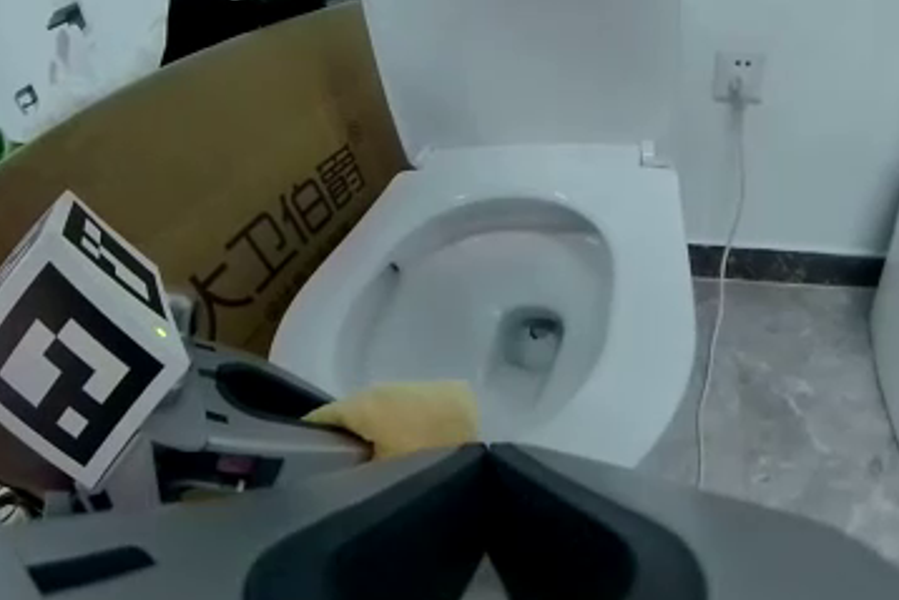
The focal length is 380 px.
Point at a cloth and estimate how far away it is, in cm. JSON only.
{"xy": [400, 417], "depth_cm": 19.8}
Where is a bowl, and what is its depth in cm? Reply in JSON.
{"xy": [493, 279], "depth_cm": 53.4}
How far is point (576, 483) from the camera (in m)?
0.079
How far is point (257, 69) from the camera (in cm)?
37.9
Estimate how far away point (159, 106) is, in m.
0.283
